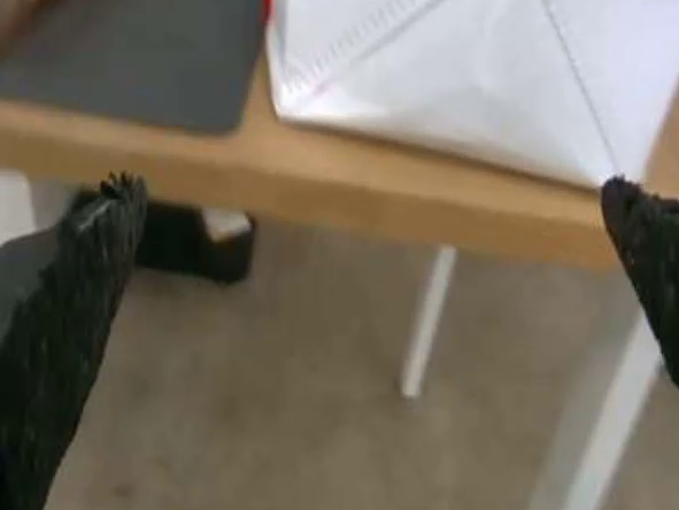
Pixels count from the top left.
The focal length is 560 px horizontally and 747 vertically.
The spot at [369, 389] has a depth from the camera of 126.3 centimeters.
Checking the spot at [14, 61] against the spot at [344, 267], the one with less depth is the spot at [14, 61].
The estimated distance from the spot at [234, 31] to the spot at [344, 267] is 112.9 centimeters.
